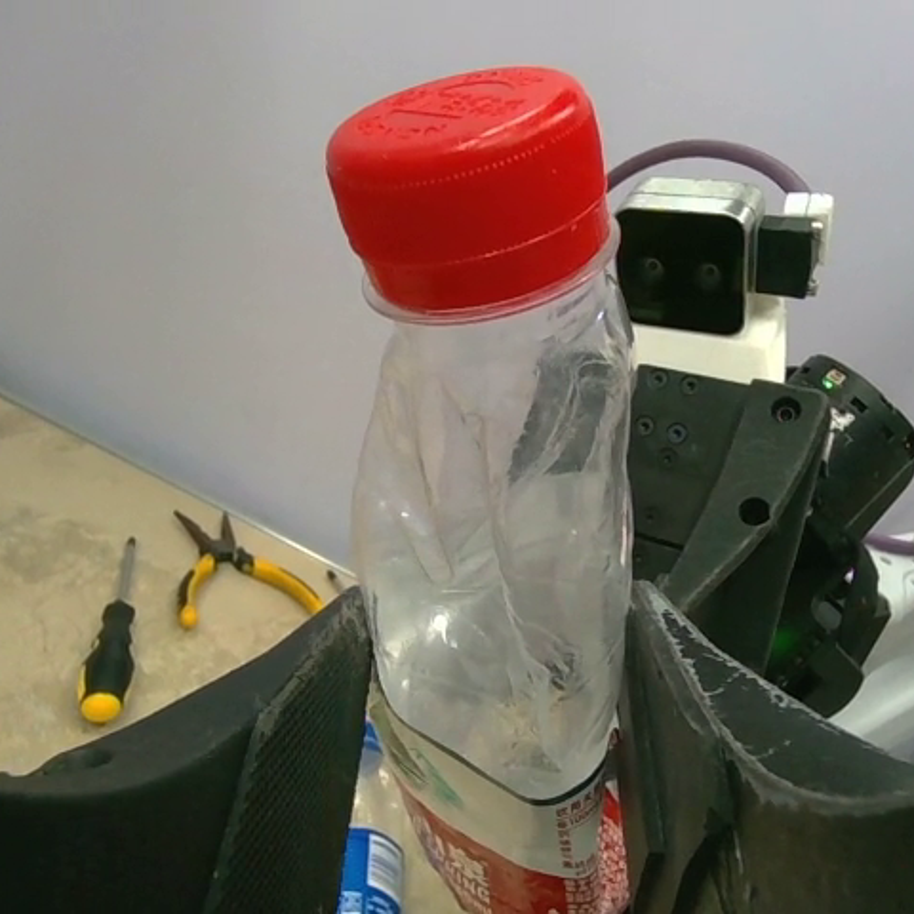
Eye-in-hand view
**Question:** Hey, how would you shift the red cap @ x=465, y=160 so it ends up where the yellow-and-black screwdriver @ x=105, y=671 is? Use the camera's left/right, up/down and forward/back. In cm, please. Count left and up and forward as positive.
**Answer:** (25.8, -15.9, 39.9)

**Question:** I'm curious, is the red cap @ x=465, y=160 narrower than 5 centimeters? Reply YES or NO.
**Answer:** YES

